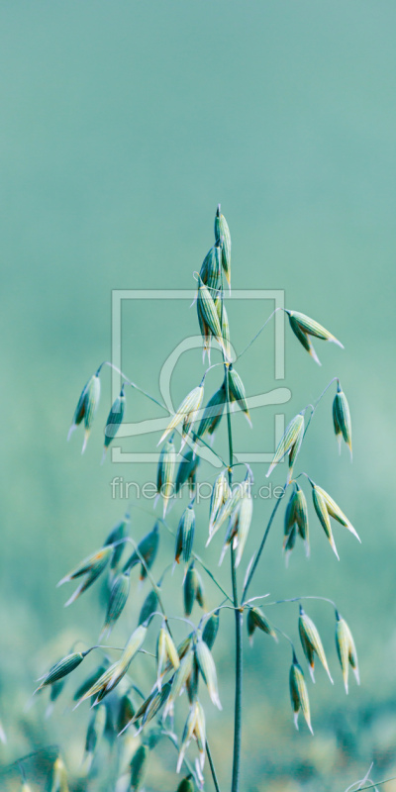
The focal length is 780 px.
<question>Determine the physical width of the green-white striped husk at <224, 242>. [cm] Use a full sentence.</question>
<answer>A gripper closing on the green-white striped husk at <224, 242> needs an opening of about 0.5 cm.</answer>
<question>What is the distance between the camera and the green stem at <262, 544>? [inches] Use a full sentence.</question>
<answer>Along the camera's viewing axis, the green stem at <262, 544> is 10.3 in out.</answer>
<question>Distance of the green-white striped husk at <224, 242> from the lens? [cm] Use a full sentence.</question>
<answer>In camera coordinates, the green-white striped husk at <224, 242> has a depth of 27.3 cm.</answer>
